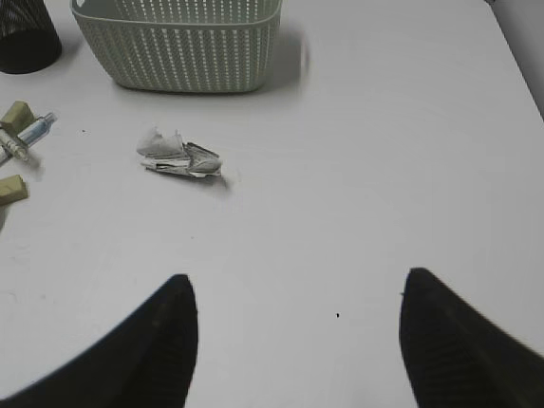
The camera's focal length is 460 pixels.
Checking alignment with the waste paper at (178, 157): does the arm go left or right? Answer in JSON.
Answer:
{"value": "left"}
